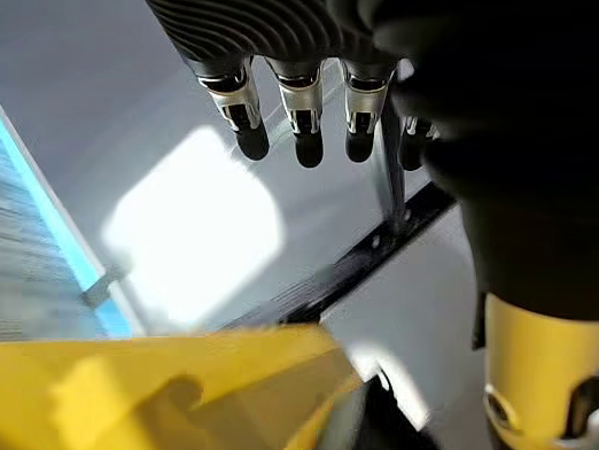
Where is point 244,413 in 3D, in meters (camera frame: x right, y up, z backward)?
(-0.020, -0.068, -0.127)

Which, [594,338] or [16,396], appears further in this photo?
[16,396]

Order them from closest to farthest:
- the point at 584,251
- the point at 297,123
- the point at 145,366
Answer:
the point at 584,251 < the point at 145,366 < the point at 297,123

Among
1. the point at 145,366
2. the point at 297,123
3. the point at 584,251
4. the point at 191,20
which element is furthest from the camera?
the point at 297,123

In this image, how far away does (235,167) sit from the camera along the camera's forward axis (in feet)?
3.208

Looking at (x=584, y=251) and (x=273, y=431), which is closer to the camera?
(x=584, y=251)

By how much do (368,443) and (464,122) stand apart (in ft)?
0.331

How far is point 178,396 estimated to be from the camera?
0.389ft

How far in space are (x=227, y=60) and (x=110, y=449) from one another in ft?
0.358

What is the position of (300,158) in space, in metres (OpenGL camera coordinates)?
(0.001, 0.036, -0.202)

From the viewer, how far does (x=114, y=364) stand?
117mm

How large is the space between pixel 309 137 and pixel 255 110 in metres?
0.036

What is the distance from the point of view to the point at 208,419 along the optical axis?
118mm

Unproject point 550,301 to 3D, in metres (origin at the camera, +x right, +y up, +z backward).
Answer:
(0.040, -0.012, -0.055)

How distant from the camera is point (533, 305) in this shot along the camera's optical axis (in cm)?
5.7

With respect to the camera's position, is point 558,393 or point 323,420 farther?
point 323,420

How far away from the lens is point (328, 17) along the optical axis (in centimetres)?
7.9

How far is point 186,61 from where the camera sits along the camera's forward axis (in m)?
0.108

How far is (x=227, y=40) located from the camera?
9.1 centimetres

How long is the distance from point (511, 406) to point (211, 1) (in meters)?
0.104

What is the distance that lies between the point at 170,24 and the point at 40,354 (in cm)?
9.8

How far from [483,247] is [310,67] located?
10.6 cm

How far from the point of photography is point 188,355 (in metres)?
0.134
